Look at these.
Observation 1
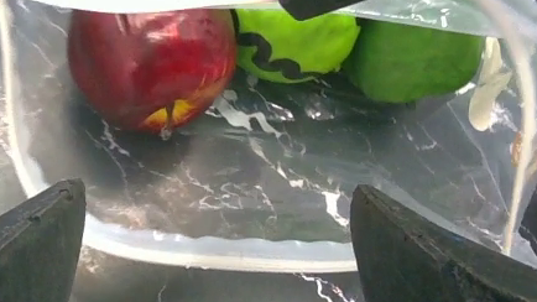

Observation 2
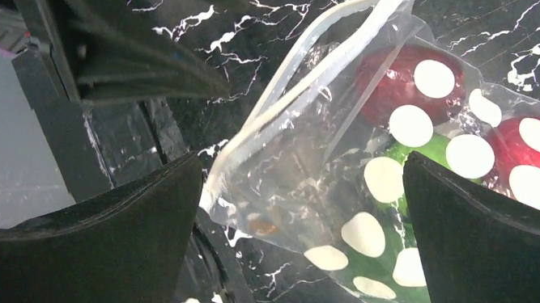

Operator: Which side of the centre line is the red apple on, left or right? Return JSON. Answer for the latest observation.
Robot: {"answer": "right"}
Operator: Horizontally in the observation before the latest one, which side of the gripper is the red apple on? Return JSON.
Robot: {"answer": "left"}
